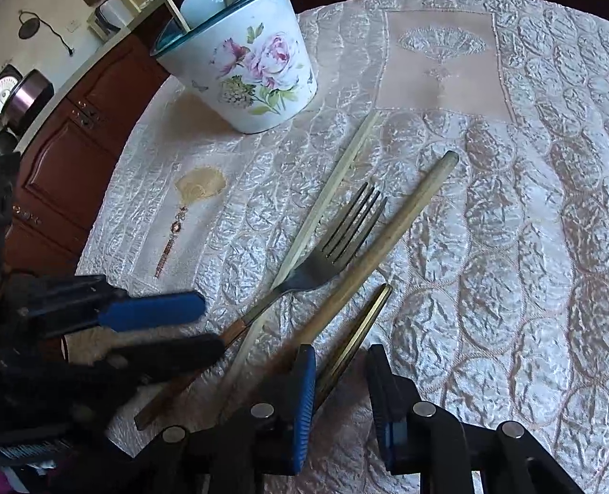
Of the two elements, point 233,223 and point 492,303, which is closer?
point 492,303

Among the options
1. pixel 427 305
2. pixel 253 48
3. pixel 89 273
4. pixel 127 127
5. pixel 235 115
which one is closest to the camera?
pixel 427 305

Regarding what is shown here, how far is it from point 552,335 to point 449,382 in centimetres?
5.0

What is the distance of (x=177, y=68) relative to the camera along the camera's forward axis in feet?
0.581

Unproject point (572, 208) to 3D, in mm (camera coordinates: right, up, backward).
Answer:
(133, 25, -100)

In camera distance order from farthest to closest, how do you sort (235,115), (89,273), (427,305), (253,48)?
(89,273) > (235,115) > (253,48) > (427,305)

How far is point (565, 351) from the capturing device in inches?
3.03

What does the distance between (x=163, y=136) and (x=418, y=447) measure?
38.8 cm

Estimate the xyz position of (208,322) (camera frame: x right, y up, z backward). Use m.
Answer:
(-0.057, -0.043, -0.162)

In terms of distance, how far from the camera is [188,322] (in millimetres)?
149

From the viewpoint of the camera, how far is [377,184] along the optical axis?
0.158 m

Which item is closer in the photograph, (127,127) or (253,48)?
(253,48)

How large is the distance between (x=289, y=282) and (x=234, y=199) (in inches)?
3.45

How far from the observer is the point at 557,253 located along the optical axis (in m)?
0.097

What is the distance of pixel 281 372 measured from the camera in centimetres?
12.9

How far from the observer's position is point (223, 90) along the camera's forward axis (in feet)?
0.653

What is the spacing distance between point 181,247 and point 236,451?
0.176m

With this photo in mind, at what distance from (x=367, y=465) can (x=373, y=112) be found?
0.690ft

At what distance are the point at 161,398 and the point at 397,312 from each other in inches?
5.98

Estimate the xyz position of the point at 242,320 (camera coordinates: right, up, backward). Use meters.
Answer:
(-0.034, -0.039, -0.153)

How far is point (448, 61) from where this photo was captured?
180 millimetres

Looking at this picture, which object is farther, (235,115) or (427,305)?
(235,115)

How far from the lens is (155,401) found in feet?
0.502
